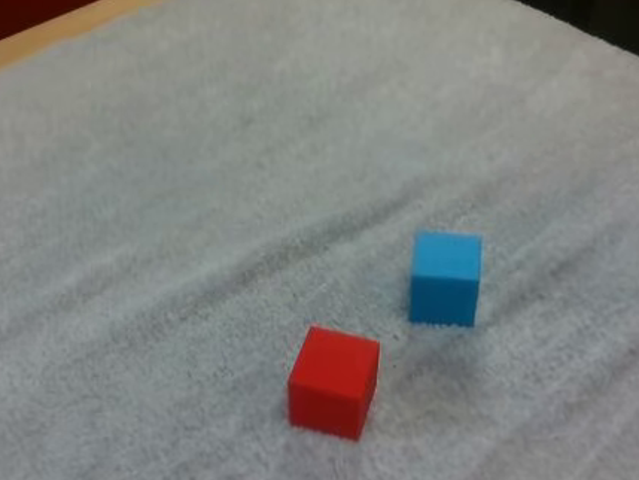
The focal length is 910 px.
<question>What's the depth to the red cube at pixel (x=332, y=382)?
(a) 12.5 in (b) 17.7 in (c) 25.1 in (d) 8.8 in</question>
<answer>(b)</answer>
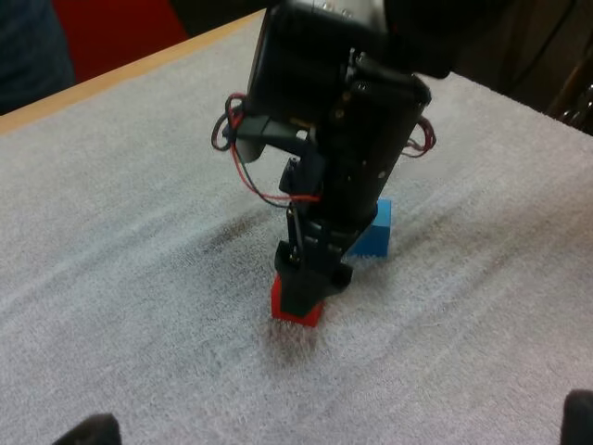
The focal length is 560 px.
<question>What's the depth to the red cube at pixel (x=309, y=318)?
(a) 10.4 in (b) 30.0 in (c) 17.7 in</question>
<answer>(c)</answer>
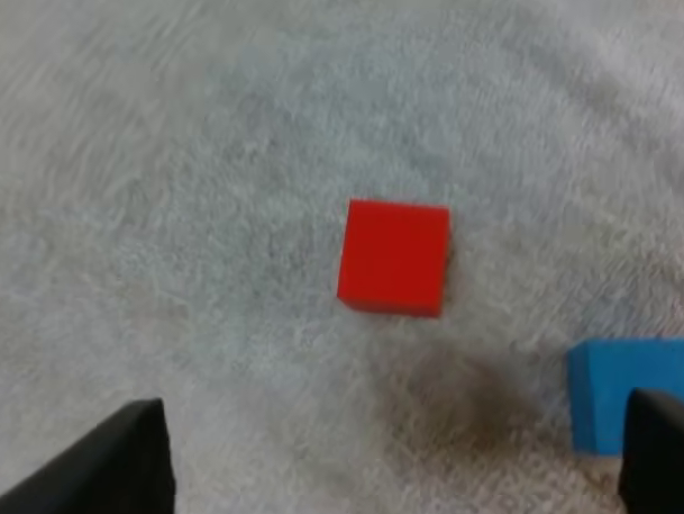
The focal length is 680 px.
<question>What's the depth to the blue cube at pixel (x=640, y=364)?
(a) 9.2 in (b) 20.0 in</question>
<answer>(a)</answer>
